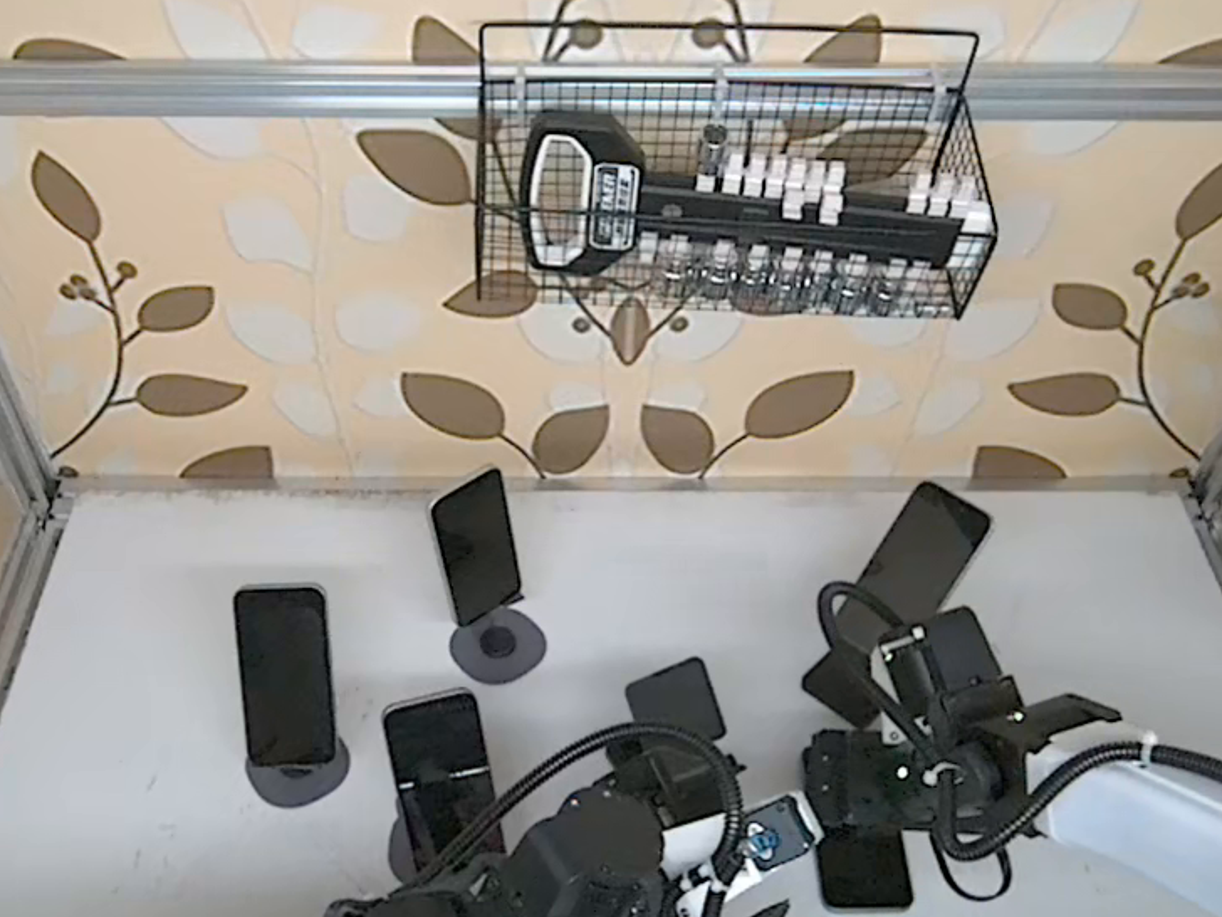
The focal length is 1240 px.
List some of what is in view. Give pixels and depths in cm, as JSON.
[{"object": "black tool with vials", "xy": [588, 195], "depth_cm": 85.7}, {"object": "black phone", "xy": [440, 758], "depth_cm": 88.9}, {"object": "black phone", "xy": [286, 657], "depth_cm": 95.3}]
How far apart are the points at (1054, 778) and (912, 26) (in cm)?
59.9
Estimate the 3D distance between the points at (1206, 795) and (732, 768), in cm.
41.5
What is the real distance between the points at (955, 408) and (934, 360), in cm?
6.4
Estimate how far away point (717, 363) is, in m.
1.150
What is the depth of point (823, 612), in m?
0.791
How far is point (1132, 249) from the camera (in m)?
1.064
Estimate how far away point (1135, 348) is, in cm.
114.4
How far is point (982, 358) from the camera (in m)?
1.148
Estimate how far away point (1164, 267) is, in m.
1.073
